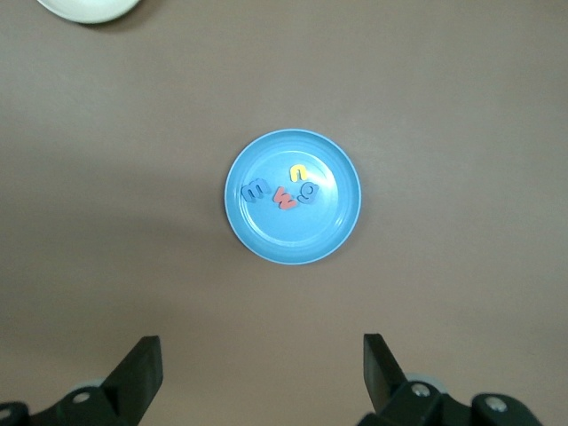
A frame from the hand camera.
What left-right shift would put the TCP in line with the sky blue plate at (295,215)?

0.028 metres right or so.

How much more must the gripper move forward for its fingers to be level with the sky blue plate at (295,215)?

0.357 metres.

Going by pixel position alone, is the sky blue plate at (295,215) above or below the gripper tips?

In the picture, the sky blue plate at (295,215) is above the gripper tips.

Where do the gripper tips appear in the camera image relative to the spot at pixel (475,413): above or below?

The gripper tips appear above the spot at pixel (475,413) in the camera image.

